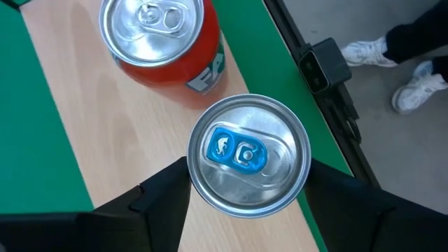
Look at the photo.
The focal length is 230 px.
> how far to strafe and how far to raise or lower to aim at the blue-and-silver can at <249, 154>
(Unit: metres) Round it.
0.00 meters right, 0.01 meters up
